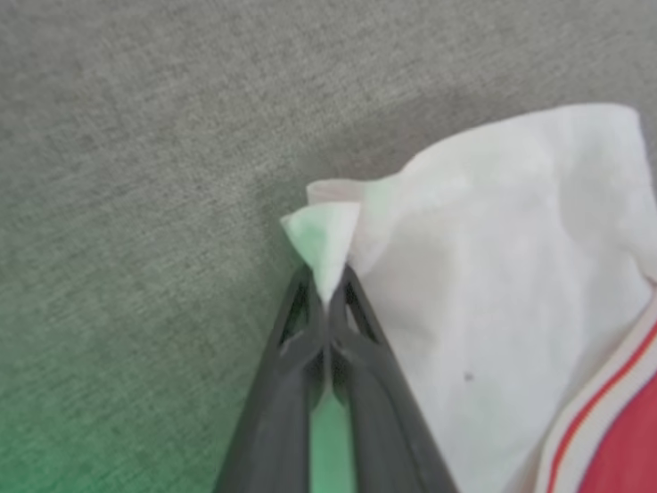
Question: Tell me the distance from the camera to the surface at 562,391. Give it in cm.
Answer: 13.3 centimetres

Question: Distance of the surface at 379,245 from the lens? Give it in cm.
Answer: 11.3 centimetres

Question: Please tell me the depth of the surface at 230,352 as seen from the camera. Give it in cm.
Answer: 10.9 centimetres

